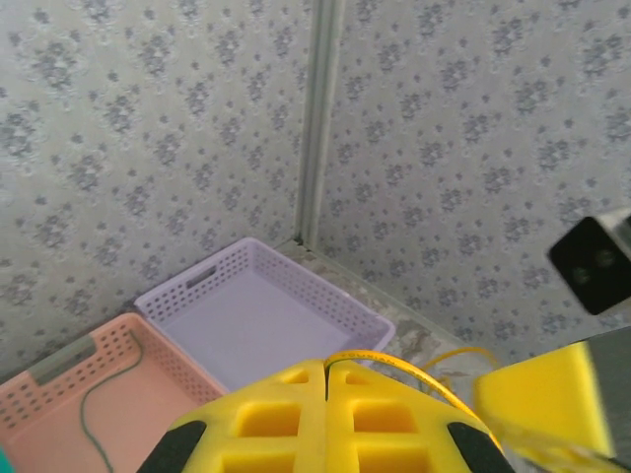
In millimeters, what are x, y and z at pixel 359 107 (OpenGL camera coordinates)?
(72, 240, -716)

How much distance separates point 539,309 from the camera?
643 millimetres

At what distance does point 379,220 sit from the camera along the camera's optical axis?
79.5 cm

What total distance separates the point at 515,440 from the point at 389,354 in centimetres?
56.0

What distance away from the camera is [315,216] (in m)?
0.904

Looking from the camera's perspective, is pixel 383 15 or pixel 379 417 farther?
pixel 383 15

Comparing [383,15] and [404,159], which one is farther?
[404,159]

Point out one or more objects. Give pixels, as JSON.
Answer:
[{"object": "yellow cable", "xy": [367, 353]}]

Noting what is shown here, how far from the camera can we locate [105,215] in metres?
0.537

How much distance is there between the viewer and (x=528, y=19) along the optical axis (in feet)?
1.622

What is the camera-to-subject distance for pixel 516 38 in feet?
1.679

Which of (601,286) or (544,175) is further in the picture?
(544,175)

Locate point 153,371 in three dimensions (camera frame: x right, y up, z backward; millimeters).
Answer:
(-257, -208, -592)

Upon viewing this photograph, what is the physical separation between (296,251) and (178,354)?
0.410 meters

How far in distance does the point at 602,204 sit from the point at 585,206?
21 mm

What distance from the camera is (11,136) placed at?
1.352ft

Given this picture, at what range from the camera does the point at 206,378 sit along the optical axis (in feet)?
1.663

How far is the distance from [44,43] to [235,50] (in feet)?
0.824
